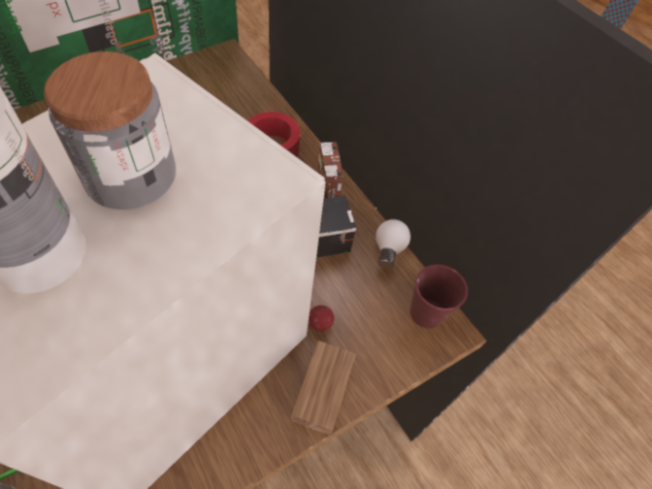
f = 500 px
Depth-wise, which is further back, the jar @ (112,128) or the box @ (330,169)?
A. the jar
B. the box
B
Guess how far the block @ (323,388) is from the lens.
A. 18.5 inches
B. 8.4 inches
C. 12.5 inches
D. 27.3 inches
D
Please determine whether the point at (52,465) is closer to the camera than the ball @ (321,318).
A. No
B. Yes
B
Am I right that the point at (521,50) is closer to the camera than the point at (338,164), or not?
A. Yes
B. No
A
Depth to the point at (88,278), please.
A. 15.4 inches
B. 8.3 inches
A
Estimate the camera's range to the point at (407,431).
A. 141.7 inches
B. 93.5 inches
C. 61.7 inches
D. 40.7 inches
C
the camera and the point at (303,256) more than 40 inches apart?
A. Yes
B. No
B
